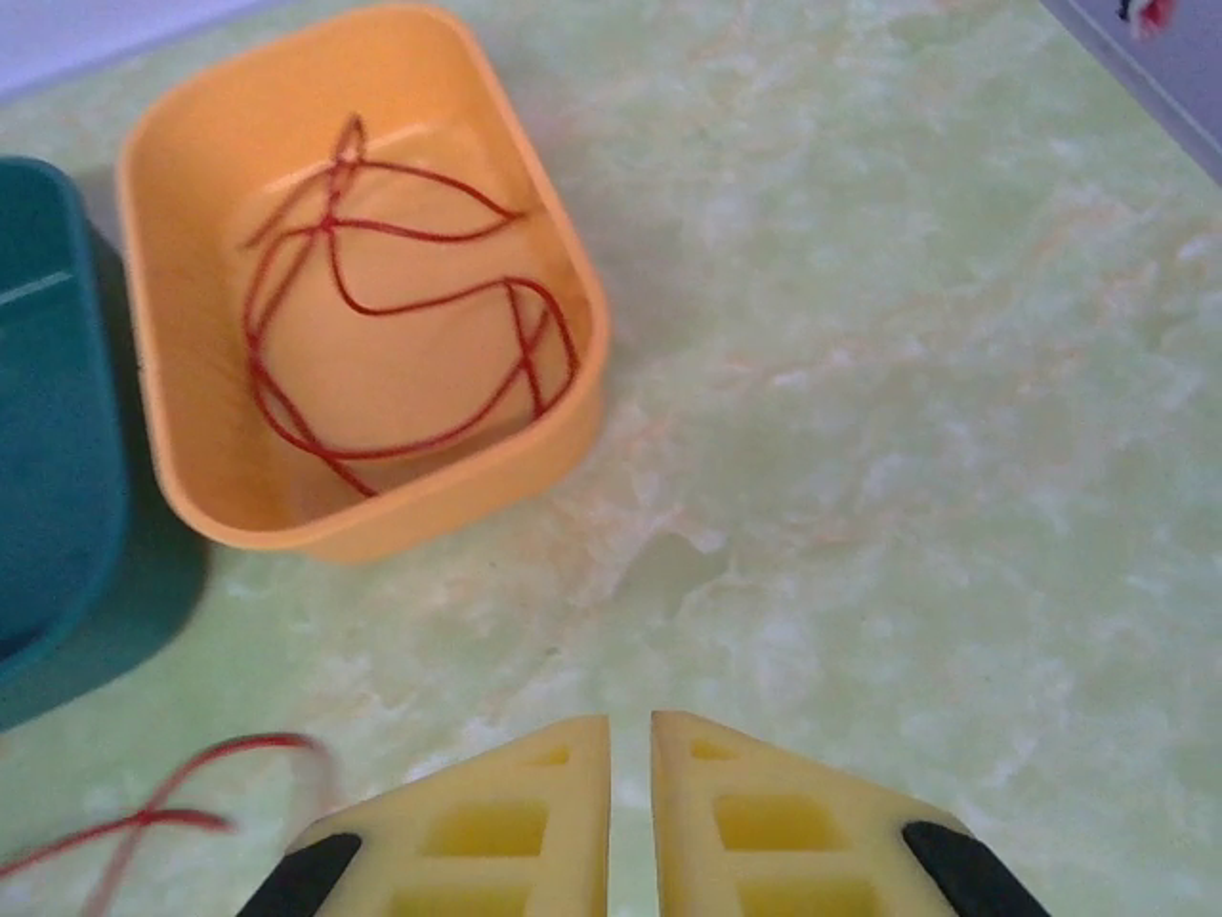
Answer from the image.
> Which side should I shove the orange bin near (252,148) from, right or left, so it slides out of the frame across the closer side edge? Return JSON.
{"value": "right"}
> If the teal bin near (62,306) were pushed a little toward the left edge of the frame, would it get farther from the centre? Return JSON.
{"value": "yes"}
